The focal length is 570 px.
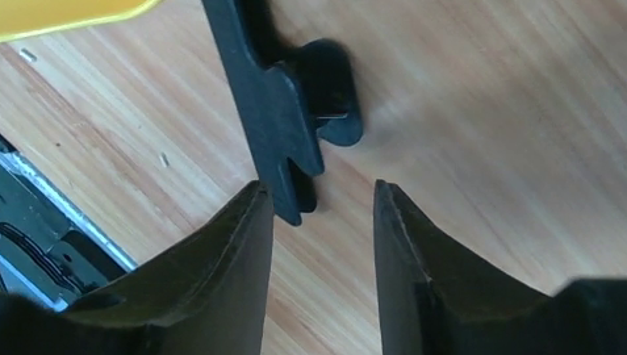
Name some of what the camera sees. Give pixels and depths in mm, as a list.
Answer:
- black clip [289,96]: 158 mm

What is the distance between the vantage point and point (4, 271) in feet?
1.296

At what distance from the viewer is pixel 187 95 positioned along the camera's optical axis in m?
0.203

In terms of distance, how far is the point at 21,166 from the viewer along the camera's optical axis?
297mm

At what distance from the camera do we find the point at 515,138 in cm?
15.1

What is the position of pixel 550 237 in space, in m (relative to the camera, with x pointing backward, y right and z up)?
(-0.167, 0.070, -0.017)

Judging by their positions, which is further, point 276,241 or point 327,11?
point 276,241

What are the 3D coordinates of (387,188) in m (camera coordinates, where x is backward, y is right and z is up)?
(-0.134, 0.017, -0.002)

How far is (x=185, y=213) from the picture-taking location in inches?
9.91

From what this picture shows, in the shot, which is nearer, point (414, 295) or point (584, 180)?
point (414, 295)

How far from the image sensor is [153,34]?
0.191m

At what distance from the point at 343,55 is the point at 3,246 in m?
0.304

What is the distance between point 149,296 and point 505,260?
0.439 feet

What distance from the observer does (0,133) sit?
28.8cm

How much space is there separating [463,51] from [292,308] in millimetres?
156

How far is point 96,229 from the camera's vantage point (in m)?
0.302

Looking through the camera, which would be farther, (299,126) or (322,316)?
(322,316)
